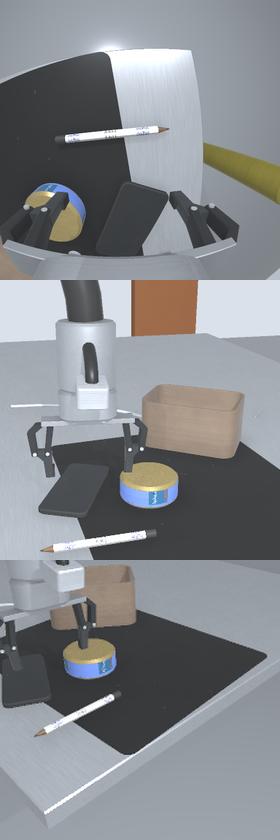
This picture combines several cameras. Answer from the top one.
Input: As seen in the photo, which lies farther from the camera: the phone @ (x=131, y=219) or the can @ (x=67, y=217)?
Output: The phone.
Input: Ranking the bin @ (x=2, y=260) and pixel (x=248, y=237) by distance from the camera, which comes out farther?
Output: Pixel (x=248, y=237).
Input: What's the straight distance from the can @ (x=67, y=217) over to the pencil @ (x=109, y=134)?
Output: Approx. 11.7 cm.
Input: Need depth of pixel (x=169, y=50) from the camera.
Output: Approx. 18.4 cm.
Input: Say which is nearer to the lens: pixel (x=164, y=18) or the pencil @ (x=109, y=134).
Output: The pencil @ (x=109, y=134).
Input: From the camera, how far is pixel (x=235, y=113)?
Output: Approx. 97.1 cm.
